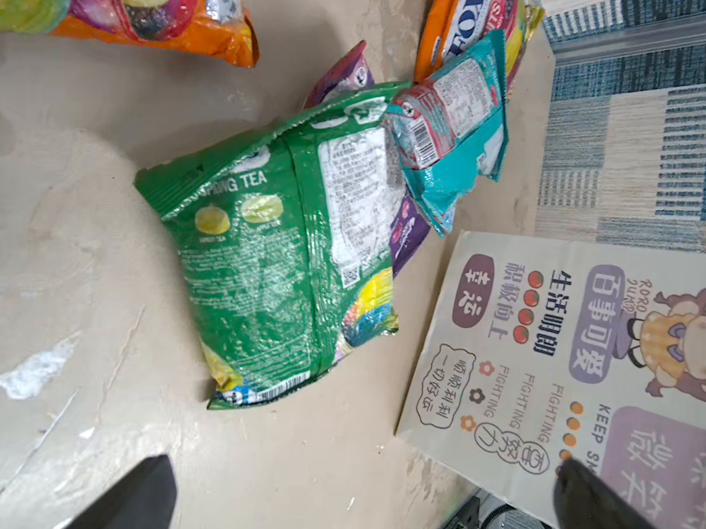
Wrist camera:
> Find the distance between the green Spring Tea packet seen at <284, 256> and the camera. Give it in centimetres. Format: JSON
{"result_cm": 18.2}
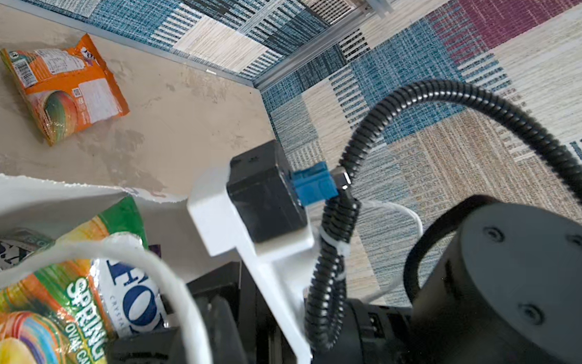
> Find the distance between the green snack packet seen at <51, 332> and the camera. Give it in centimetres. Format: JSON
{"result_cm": 17.6}
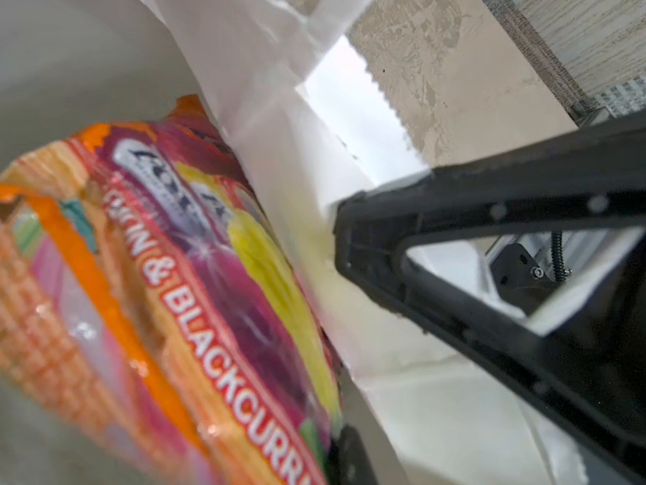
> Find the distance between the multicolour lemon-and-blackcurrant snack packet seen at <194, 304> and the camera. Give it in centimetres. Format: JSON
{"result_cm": 6.8}
